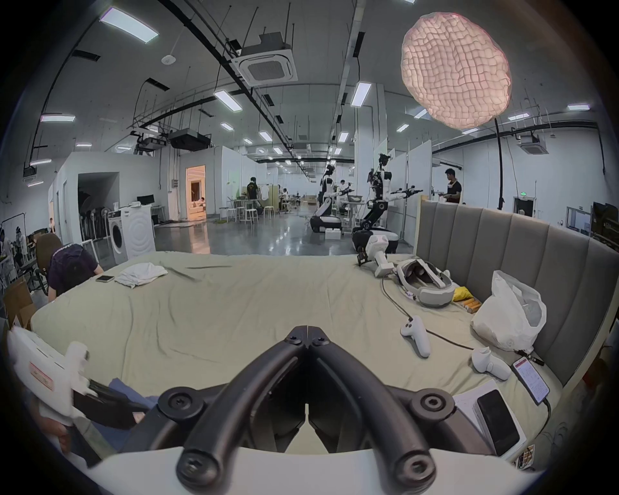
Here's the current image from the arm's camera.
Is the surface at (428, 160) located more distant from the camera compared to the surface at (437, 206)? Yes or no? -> yes
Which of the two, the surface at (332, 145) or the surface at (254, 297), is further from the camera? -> the surface at (332, 145)
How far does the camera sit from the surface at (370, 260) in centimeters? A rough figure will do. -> It's 91 centimeters away.
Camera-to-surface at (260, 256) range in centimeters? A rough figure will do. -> The surface at (260, 256) sits about 106 centimeters away.
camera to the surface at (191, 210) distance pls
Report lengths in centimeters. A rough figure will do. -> Roughly 643 centimeters.
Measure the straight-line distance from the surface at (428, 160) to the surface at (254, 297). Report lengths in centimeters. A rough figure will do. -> About 284 centimeters.
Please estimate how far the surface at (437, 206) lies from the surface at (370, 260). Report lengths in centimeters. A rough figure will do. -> Looks like 47 centimeters.
